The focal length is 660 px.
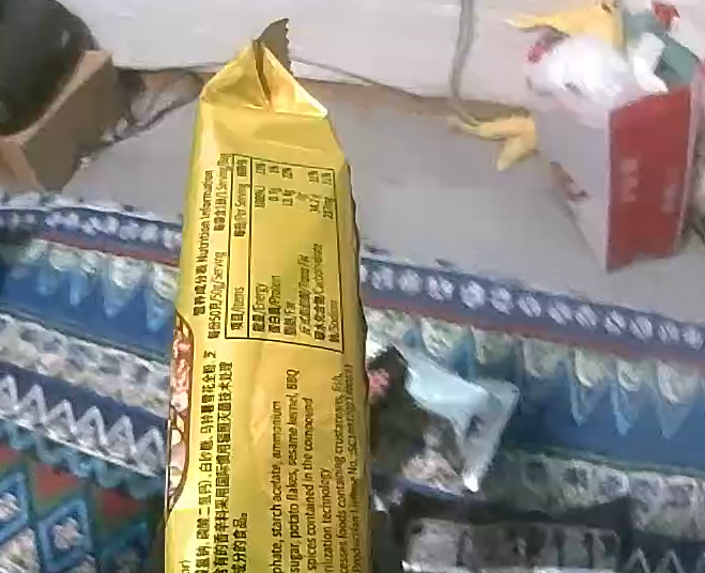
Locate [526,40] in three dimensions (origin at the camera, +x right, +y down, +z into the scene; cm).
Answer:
(22.9, -32.0, 79.3)

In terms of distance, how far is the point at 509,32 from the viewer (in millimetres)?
796

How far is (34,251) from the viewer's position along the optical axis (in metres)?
0.353

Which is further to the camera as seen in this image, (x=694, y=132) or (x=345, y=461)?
(x=694, y=132)

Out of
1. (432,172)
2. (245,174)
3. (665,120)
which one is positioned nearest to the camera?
(245,174)

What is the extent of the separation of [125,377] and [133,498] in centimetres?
6.4

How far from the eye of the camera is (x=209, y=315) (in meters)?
0.099

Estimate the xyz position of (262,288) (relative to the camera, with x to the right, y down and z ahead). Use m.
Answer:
(-0.014, 0.000, 0.103)

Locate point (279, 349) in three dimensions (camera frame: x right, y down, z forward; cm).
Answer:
(-1.1, 0.9, 9.9)

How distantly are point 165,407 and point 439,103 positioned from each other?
2.393ft

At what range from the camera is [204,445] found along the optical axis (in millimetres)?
89

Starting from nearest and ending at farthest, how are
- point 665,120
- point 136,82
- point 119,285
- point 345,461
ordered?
point 345,461
point 119,285
point 665,120
point 136,82

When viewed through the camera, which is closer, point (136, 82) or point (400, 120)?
point (400, 120)

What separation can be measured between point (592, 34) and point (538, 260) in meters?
0.286

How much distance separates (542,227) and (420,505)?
607 millimetres

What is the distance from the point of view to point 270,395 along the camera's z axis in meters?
0.095

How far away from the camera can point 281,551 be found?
0.084 meters

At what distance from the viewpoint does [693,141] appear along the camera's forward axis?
24.78 inches

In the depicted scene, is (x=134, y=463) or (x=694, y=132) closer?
(x=134, y=463)

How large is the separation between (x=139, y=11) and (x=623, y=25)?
0.691 meters

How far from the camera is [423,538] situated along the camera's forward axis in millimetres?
256

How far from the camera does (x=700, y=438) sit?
272 mm

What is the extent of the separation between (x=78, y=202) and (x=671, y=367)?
336 mm
